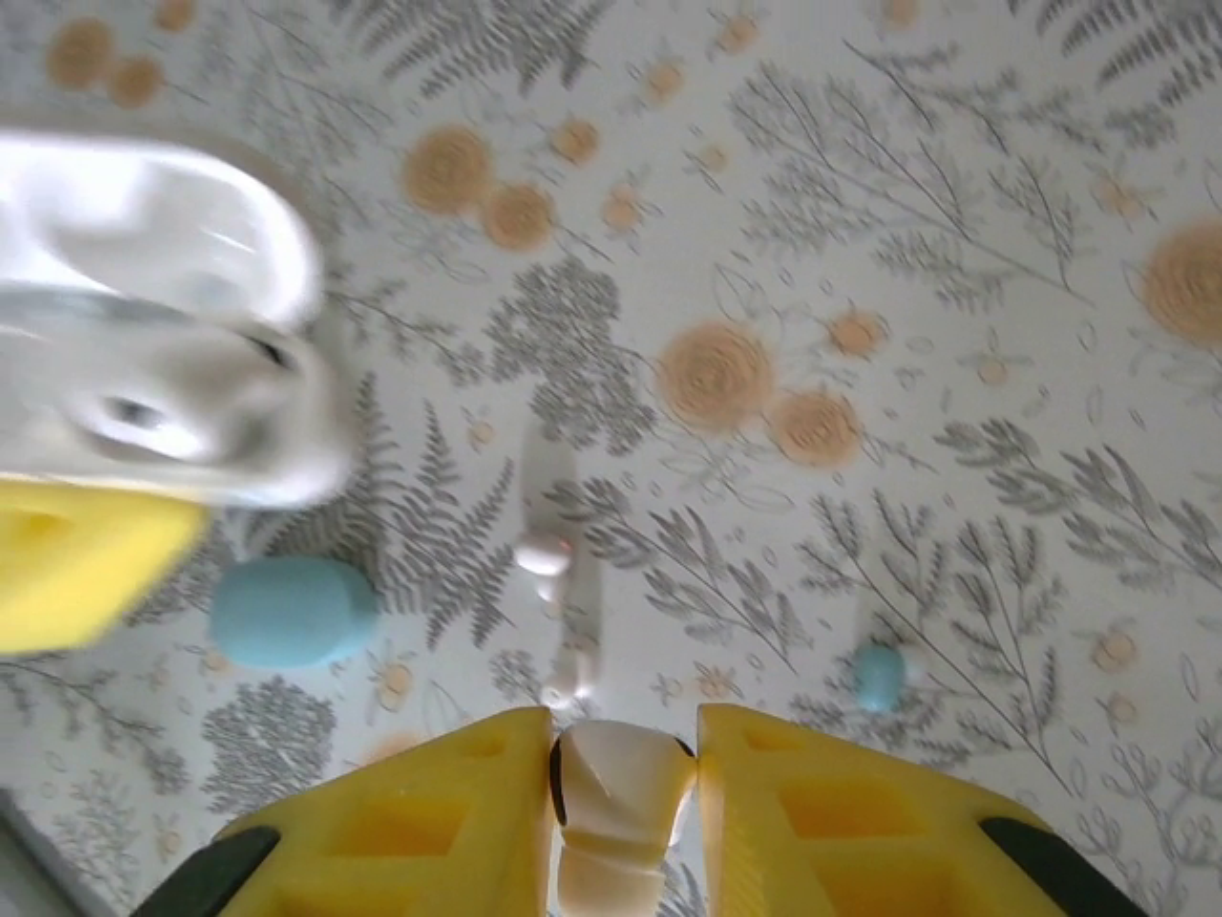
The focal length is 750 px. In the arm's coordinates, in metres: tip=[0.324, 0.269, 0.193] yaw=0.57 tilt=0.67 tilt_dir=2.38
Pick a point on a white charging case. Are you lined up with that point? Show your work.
White charging case: at (121, 220)
Spot straight below the gripper: (626, 742)
Error right in the image ≈ -0.048 m
Error up in the image ≈ 0.058 m
Image right, in the arm's axes = (cos(yaw), sin(yaw)) = (cos(0.57), sin(0.57)) = (0.842, 0.540)
Image up, in the arm's axes = (-sin(yaw), cos(yaw)) = (-0.540, 0.842)
Move = error right * image right + error up * image up = -0.048 * (0.842, 0.540) + 0.058 * (-0.540, 0.842) = (-0.072, 0.023) m
New position = tip + move = (0.324, 0.269) + (-0.072, 0.023) = (0.252, 0.292) m
Distance to move = sqrt((-0.072)^2 + 0.023^2) = 0.076 m
Lined up (within 0.02 m)? 0.076 >= 0.02, so no
